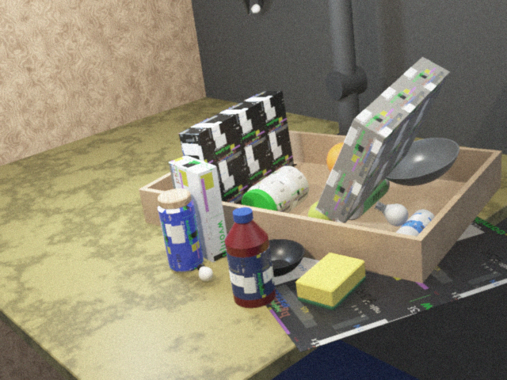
Q: Please give distance of the bowl at 425,161 from the bottle at 249,261. Report lengths in centimeters.
A: I get 51 centimeters.
Q: Between the box at 242,143 and the bottle at 249,261, which is further from where the shot was taken?
A: My answer is the box.
Q: Work out how far the bowl at 425,161 is from the camera's viewpoint. Report lengths in centimeters.
A: The camera is 135 centimeters from the bowl at 425,161.
